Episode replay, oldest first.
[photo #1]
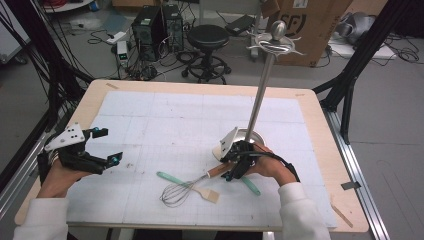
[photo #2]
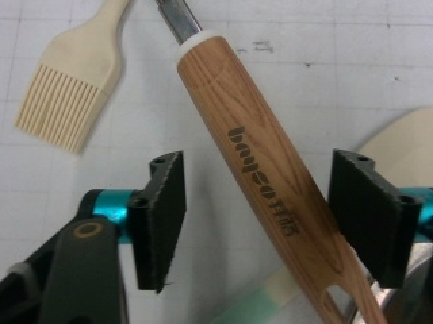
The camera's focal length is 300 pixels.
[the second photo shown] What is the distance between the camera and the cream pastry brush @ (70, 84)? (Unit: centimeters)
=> It's 12.4 centimetres away.
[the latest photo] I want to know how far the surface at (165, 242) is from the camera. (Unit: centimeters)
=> Estimated at 7.4 centimetres.
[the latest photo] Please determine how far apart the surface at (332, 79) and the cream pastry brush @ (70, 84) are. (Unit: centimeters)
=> I'd say 11.0 centimetres.
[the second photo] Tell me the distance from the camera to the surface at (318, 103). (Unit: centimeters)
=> Somewhere near 12.2 centimetres.
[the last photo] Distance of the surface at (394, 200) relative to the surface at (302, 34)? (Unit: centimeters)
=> Estimated: 9.3 centimetres.
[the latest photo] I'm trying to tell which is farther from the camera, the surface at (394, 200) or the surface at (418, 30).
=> It would be the surface at (418, 30).
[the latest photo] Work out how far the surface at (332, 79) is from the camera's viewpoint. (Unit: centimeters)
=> Looks like 12.4 centimetres.
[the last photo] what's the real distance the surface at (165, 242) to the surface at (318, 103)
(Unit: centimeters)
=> ~8.6 centimetres
